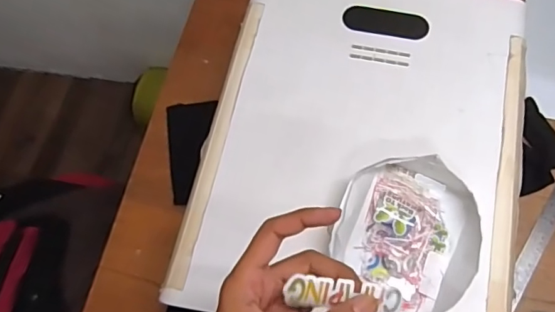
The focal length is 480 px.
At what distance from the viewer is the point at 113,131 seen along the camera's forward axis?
1818 mm

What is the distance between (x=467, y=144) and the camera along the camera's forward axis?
23.40 inches

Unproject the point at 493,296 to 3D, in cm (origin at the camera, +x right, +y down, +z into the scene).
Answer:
(24.9, 16.3, 53.2)

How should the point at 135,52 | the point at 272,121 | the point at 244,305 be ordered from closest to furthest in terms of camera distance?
1. the point at 244,305
2. the point at 272,121
3. the point at 135,52

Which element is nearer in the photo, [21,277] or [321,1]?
[321,1]

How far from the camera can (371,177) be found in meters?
0.584

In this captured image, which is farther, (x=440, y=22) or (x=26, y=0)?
(x=26, y=0)

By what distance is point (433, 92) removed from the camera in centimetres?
62.5

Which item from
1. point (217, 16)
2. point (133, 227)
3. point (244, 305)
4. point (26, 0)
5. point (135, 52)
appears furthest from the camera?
point (135, 52)

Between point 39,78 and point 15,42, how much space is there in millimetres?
155

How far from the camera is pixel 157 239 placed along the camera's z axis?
77.1 cm

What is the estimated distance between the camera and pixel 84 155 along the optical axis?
1.794m

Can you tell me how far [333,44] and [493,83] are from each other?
227mm

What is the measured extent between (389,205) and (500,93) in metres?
0.223

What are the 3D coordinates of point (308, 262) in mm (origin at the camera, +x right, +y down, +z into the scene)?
(23, 74, 339)

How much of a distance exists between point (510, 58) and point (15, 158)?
5.490 ft

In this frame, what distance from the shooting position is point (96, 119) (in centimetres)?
184.8

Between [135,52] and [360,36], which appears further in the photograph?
[135,52]

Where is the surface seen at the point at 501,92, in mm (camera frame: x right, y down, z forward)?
(300, -85, 611)

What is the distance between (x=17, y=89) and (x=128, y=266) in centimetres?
143.6

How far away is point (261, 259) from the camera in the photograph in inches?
12.95

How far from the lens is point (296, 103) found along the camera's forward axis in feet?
2.149

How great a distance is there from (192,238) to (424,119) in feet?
1.079
